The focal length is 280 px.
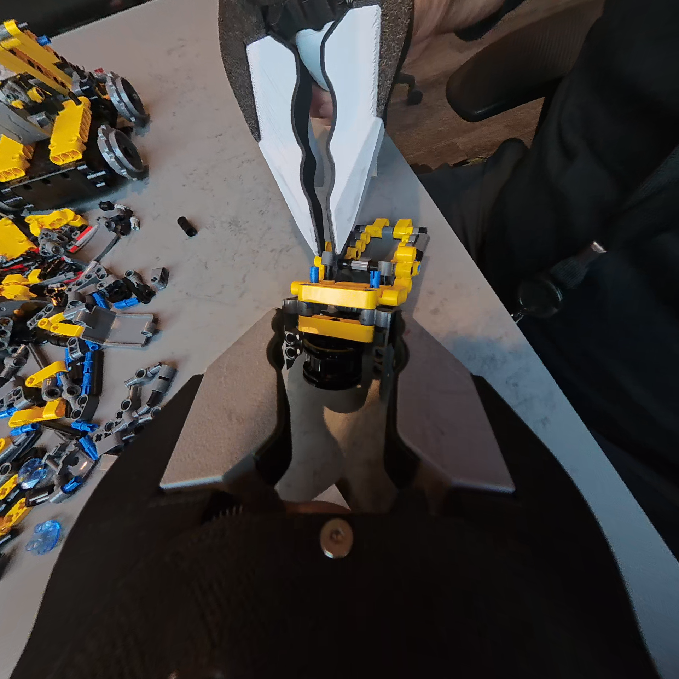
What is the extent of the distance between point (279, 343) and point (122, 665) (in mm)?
86

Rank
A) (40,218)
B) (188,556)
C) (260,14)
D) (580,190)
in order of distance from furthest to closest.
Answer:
1. (40,218)
2. (580,190)
3. (260,14)
4. (188,556)

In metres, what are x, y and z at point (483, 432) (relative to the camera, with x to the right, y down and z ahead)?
(0.037, 0.024, 0.073)

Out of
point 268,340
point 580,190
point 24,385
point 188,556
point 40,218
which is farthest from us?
point 40,218

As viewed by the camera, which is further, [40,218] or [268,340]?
[40,218]

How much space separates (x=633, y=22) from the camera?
138mm

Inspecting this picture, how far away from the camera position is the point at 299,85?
5.39 inches

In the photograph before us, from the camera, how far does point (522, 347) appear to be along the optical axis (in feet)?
0.517

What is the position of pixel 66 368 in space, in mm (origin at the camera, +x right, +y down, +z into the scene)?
(-181, 19, 189)

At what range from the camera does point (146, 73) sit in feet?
1.068

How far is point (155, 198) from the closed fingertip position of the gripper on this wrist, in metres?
0.211

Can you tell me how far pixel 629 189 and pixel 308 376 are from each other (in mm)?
187

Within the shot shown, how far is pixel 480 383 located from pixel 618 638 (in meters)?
0.055

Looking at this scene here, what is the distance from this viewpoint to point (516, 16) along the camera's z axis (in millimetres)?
1333

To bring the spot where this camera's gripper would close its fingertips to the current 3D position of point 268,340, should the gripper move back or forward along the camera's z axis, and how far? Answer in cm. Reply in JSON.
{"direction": "back", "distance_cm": 4.5}

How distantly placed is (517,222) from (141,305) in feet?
0.916

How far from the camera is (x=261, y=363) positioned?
96mm

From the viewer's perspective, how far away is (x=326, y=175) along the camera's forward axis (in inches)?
9.02

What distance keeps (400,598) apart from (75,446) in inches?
8.04

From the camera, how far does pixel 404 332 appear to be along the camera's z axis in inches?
4.44

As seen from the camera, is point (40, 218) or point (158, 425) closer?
point (158, 425)

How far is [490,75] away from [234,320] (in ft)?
1.181

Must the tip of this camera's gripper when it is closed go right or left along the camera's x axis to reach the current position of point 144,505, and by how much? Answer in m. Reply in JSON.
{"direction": "left", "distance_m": 0.039}

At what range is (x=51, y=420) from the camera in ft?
0.589

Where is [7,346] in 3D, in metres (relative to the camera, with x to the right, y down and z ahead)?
(-0.229, 0.005, 0.197)

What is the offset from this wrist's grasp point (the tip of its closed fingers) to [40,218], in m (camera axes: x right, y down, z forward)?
(-0.251, -0.087, 0.087)
